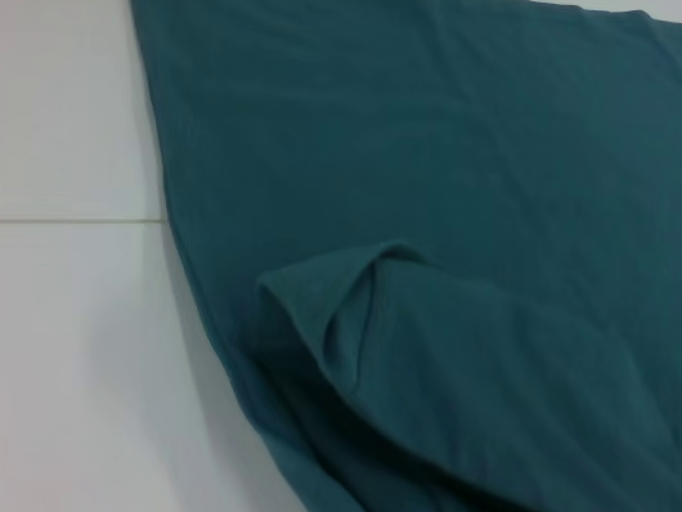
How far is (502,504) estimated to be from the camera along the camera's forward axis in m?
0.255

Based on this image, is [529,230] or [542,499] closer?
[542,499]

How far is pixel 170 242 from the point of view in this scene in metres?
0.296

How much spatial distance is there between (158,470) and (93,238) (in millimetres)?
97

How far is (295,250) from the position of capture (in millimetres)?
310

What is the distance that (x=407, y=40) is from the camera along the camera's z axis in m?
0.465

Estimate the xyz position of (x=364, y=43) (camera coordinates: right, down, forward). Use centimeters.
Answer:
(1.3, -12.1, 44.8)

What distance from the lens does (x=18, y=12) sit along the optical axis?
0.378m

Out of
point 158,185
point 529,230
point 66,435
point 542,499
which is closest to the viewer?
point 66,435

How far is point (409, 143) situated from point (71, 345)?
201mm

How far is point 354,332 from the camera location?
11.34 inches

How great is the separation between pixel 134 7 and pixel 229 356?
0.751 feet

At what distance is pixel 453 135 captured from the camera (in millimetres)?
404

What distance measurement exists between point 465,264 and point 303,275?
0.247ft

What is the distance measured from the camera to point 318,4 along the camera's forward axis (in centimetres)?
46.6

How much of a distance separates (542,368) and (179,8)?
26.6cm

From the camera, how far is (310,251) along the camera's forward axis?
12.29 inches

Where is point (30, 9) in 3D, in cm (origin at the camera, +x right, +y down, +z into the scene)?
(-15.2, -12.1, 38.2)

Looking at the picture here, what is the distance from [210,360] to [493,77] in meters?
0.275

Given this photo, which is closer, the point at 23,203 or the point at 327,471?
the point at 327,471

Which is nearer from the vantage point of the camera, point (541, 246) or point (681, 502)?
point (681, 502)

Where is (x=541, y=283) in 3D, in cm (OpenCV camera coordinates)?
(8.5, 1.2, 33.7)

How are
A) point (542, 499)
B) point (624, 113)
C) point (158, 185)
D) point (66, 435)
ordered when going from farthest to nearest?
1. point (624, 113)
2. point (158, 185)
3. point (542, 499)
4. point (66, 435)
